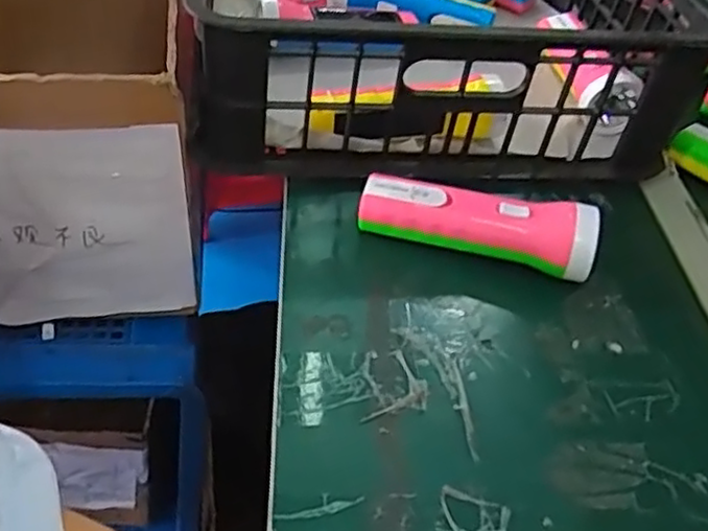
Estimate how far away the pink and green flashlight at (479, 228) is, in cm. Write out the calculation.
Endpoints: (359, 199), (598, 247)
Actual size ≈ 17.5 cm
Size in the image = √((598 − 359)² + (247 − 199)²) = 244 px
Focal length ≈ 720 px
Distance = focal length × actual size / size in the image = 720 × 17.5 / 244 = 51.6 cm
